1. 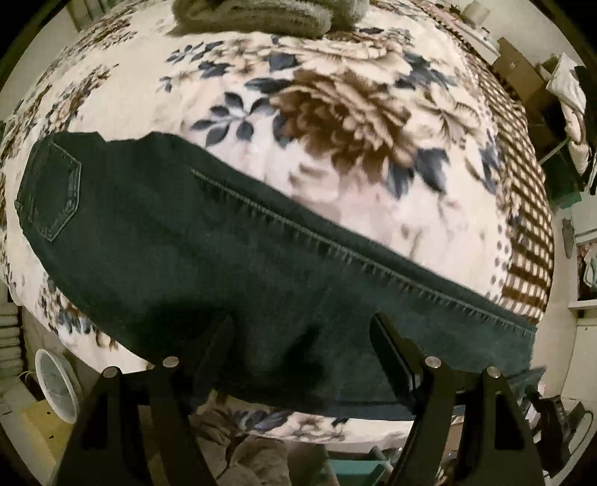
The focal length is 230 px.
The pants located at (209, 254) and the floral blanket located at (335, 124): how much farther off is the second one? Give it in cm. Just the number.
2.9
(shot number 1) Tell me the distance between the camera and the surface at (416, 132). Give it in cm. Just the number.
22.2
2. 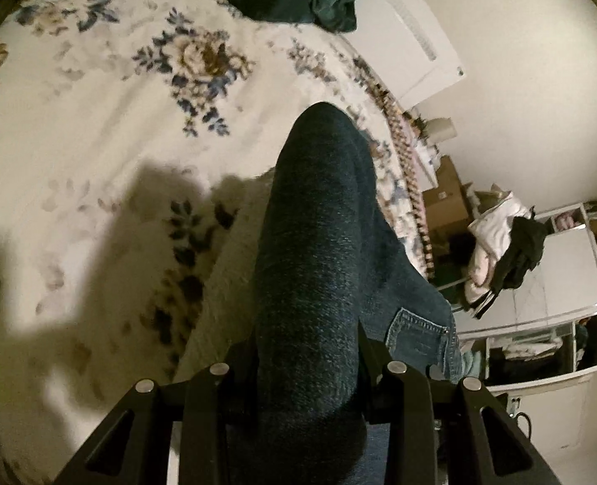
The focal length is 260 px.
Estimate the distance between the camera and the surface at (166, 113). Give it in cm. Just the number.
22.8
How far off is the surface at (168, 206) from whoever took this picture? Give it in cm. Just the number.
21.6
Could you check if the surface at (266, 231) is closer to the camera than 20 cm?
yes
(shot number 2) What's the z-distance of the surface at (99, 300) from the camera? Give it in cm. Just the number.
15.1
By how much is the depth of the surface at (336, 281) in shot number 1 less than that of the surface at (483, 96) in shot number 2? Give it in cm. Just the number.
91.2
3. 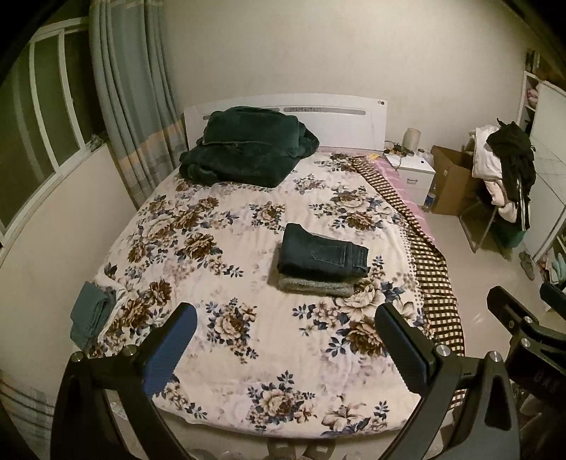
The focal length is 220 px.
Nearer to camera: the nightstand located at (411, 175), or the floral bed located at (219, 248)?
floral bed
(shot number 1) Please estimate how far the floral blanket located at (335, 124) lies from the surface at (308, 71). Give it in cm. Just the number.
9.4
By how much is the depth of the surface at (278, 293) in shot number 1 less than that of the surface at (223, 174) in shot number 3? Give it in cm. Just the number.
108.6
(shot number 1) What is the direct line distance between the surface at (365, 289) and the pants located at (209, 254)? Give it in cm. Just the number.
13.8
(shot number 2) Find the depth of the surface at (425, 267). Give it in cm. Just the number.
66.2
